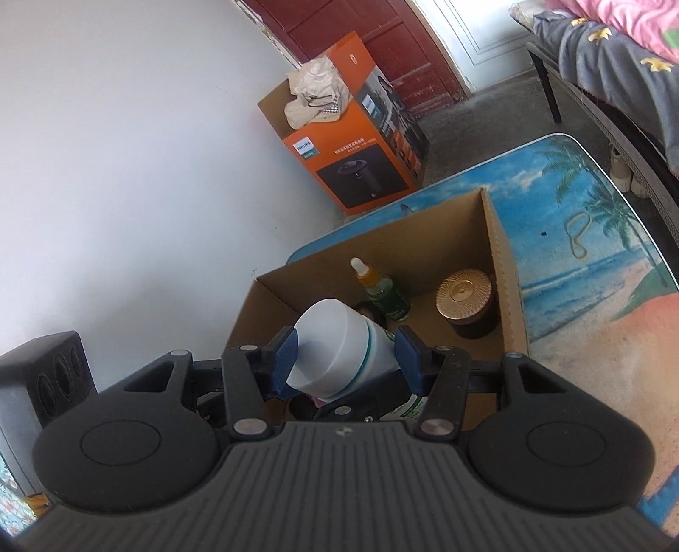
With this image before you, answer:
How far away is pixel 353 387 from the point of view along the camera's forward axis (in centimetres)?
13.3

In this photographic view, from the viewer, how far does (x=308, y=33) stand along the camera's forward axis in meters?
1.579

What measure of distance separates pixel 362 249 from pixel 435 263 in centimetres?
8.0

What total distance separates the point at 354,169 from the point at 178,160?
2.464 ft

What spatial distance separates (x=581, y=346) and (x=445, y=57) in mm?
1832

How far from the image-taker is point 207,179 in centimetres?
110.5

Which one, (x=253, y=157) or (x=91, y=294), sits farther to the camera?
(x=253, y=157)

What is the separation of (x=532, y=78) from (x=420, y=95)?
714mm

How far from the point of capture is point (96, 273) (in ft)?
2.334

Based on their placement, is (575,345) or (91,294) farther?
(91,294)

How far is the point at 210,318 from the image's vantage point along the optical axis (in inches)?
38.89

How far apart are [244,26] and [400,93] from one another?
1067mm

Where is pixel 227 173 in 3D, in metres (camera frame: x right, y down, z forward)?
(-0.464, -0.351, 1.185)

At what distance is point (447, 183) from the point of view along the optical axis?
49.9cm

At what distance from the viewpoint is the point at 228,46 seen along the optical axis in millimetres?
1329

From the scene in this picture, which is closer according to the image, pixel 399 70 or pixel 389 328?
pixel 389 328

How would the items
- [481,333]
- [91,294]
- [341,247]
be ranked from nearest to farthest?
[481,333] < [341,247] < [91,294]

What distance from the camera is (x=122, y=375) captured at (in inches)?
27.49

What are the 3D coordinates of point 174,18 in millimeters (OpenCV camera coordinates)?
(-834, -1195, 1058)

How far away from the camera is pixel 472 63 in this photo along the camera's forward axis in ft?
4.864

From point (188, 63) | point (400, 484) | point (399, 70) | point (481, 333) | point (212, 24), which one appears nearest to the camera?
point (400, 484)

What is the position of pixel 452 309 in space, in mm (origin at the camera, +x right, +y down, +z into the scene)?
(101, 46, 281)

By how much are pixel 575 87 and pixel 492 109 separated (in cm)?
89.4
